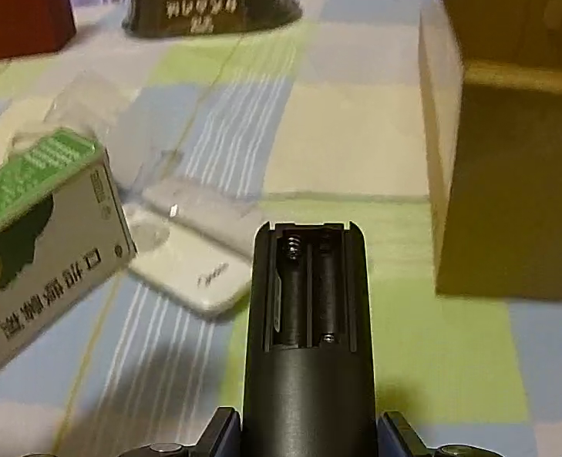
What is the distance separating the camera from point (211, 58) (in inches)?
22.40

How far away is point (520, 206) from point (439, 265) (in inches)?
2.22

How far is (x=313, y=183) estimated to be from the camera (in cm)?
39.0

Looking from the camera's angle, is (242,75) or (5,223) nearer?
(5,223)

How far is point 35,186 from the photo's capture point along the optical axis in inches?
7.19

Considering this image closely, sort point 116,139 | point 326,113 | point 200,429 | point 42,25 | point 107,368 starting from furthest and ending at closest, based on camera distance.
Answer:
point 42,25 → point 326,113 → point 116,139 → point 107,368 → point 200,429

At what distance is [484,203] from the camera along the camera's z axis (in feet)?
0.851

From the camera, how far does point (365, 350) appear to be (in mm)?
155

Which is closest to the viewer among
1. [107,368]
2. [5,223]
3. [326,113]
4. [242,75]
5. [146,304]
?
[5,223]

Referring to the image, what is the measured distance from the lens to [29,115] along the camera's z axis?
509 mm

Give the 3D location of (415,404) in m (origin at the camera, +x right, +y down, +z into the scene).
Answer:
(0.061, 0.080, 0.249)

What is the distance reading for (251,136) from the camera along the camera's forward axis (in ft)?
1.449

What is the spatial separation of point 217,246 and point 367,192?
0.112 metres

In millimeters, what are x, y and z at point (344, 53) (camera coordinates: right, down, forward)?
(61, -176, 559)

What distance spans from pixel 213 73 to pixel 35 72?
216 mm

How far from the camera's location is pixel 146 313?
1.001ft

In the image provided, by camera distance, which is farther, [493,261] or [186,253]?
[186,253]

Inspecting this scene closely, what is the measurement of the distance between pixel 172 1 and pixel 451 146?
0.453 meters

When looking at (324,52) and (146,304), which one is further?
(324,52)

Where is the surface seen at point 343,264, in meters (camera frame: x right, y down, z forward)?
(0.019, 0.011, 0.173)

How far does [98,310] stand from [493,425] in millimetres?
215

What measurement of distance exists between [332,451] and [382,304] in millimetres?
174

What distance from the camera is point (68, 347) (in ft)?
0.947
